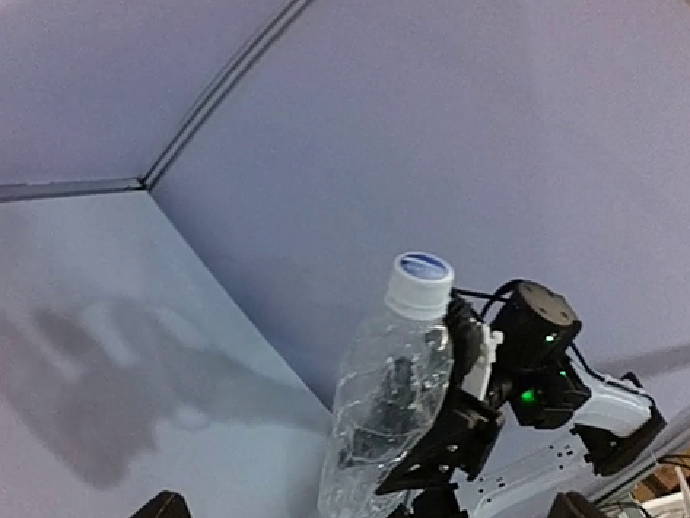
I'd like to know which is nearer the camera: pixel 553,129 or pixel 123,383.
pixel 123,383
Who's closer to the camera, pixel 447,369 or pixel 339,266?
pixel 447,369
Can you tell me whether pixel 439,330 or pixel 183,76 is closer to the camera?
pixel 439,330
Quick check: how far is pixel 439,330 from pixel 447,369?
~2.6 centimeters
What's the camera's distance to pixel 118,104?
~69.3 centimeters
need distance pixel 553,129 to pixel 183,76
~61.0 centimeters
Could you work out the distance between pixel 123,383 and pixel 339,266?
~42.3 centimeters
